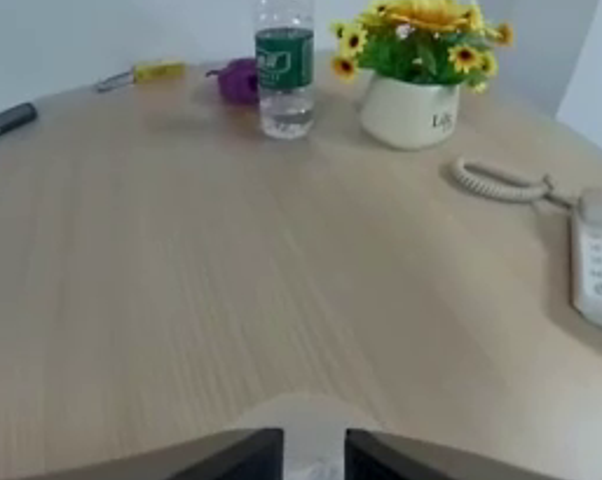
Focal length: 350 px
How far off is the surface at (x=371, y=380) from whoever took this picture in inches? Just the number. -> 8.1
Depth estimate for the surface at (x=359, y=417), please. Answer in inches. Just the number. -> 7.4
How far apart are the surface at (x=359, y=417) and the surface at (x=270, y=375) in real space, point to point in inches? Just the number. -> 2.4
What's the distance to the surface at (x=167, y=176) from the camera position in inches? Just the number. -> 14.7
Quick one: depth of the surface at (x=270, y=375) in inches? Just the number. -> 8.3
